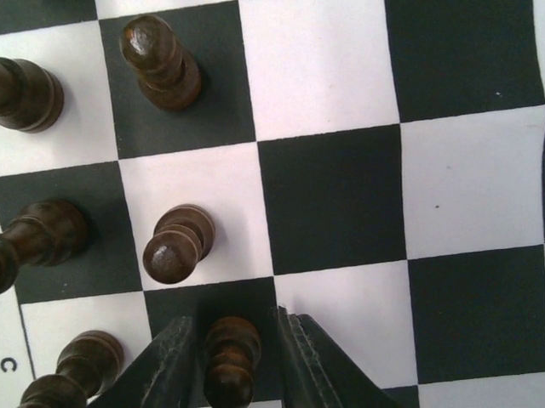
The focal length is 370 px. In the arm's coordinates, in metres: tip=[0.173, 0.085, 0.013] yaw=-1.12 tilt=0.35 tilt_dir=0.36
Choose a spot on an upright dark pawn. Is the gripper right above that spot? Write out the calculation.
Upright dark pawn: at (232, 356)
Spot straight below the gripper: (244, 337)
Gap right in the picture ≈ -0.003 m
Gap up in the picture ≈ -0.001 m
Picture right, in the arm's axes = (cos(yaw), sin(yaw)) = (cos(-1.12), sin(-1.12)) = (0.436, -0.900)
Picture up, in the arm's axes = (-sin(yaw), cos(yaw)) = (0.900, 0.436)
Move = gap right × picture right + gap up × picture up = -0.003 × (0.436, -0.900) + (-0.001) × (0.900, 0.436) = (-0.002, 0.002) m
New position = tip + move = (0.173, 0.085) + (-0.002, 0.002) = (0.171, 0.087) m
Length of the move = √((-0.002)² + 0.002²) = 0.003 m
Lined up (within 0.02 m)? 0.003 < 0.02, so yes
